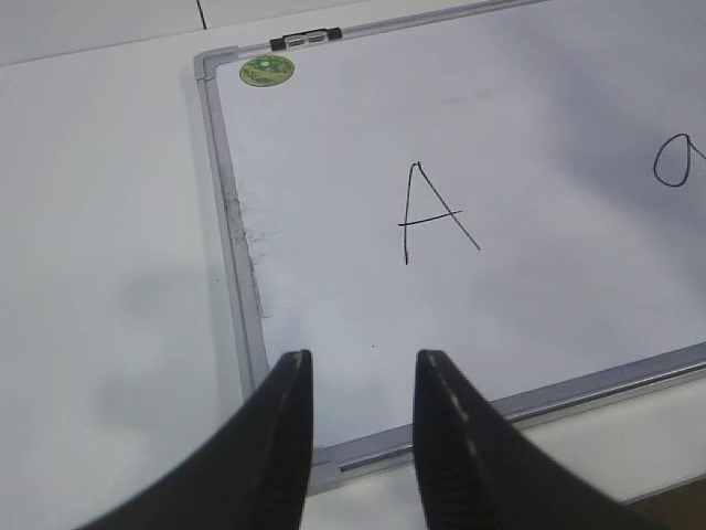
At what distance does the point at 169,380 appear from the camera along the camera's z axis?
34.3 cm

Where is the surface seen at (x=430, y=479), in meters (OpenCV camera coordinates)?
(0.014, 0.043, 0.100)

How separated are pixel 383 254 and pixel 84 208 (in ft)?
0.811

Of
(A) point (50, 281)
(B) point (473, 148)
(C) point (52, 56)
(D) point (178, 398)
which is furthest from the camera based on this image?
(C) point (52, 56)

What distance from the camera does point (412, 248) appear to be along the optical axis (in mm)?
396

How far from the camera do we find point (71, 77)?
0.563m

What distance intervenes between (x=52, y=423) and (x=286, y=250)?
7.16 inches

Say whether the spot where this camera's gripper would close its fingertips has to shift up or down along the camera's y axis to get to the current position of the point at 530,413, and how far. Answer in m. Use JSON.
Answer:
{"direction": "down", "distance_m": 0.064}

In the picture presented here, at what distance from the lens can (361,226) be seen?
41.2 cm

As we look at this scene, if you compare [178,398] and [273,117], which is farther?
[273,117]

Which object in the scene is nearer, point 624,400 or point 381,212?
point 624,400

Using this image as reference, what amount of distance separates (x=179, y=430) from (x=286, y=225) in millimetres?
163

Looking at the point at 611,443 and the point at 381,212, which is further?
the point at 381,212

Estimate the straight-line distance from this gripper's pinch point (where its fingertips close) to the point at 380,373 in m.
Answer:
0.220

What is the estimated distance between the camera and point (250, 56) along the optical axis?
565 millimetres

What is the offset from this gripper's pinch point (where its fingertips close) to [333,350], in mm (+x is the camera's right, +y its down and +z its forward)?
(-15, 34, 226)

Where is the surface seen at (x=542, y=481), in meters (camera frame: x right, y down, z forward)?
(0.024, 0.030, 0.071)

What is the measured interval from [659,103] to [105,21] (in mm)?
562

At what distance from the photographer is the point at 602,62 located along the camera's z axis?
0.533 meters

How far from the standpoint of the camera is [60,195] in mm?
453

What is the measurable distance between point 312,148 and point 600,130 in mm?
248

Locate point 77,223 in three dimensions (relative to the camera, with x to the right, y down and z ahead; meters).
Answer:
(-0.218, -0.018, 0.432)

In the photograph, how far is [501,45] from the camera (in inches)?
22.02

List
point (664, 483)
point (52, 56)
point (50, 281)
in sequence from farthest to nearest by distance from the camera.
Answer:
point (52, 56)
point (50, 281)
point (664, 483)

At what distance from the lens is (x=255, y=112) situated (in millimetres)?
506

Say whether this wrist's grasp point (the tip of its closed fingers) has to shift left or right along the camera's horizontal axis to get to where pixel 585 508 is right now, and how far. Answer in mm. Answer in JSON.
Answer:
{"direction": "right", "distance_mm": 25}

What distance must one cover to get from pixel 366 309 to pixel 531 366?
109 millimetres
